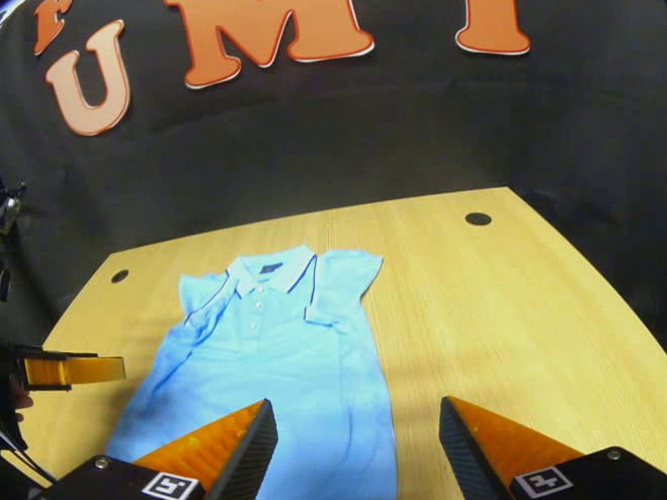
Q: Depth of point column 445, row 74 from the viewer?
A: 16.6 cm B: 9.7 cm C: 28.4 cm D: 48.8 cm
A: D
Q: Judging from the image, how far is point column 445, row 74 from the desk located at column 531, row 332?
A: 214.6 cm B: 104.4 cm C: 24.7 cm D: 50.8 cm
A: D
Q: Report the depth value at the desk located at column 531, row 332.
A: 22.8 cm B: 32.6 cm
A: B
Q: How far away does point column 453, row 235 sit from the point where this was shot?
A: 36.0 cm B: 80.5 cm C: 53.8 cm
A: C
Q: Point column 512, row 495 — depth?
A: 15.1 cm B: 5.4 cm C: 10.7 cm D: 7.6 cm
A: B
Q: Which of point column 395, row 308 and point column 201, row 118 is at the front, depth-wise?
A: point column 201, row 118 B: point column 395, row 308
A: B
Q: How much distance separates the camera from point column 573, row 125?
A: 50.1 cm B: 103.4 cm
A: A
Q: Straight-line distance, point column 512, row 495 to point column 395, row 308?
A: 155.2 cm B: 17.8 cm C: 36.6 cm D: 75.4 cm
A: C
